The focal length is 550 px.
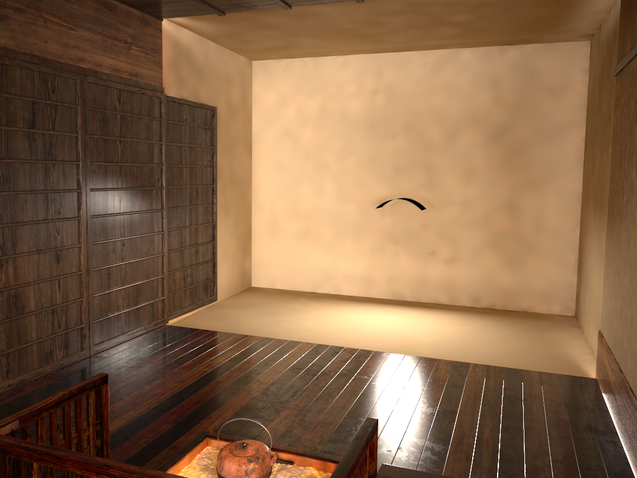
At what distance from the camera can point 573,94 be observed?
207 inches

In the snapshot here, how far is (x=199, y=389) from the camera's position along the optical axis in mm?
3417

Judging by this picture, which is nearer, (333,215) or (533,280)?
(533,280)

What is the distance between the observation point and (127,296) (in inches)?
172

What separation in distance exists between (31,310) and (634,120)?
3730mm

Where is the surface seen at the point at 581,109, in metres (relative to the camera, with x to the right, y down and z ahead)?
(2.50, -1.08, 5.25)

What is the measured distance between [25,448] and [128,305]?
2.78m

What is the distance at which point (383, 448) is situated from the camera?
2.72 m

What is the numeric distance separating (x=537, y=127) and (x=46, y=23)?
432 centimetres

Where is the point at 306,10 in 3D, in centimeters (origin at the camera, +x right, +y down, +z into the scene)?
(-9, -171, 445)

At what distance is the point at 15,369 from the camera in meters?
3.42

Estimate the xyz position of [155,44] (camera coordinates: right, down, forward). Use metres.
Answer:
(-1.34, -1.47, 4.54)

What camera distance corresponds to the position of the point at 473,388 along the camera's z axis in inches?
138

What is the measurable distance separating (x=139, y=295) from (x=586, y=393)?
3.35 metres

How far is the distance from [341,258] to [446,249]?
3.82 feet

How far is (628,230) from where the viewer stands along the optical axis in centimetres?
297

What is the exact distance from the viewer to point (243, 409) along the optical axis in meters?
3.15

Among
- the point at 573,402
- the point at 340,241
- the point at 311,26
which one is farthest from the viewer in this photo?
the point at 340,241

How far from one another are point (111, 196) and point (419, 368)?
2589 millimetres

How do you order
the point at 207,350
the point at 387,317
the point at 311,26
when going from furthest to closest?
the point at 387,317, the point at 311,26, the point at 207,350

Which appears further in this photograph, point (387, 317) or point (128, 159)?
point (387, 317)

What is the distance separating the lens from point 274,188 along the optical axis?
6.40 meters

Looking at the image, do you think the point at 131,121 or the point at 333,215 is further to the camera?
the point at 333,215
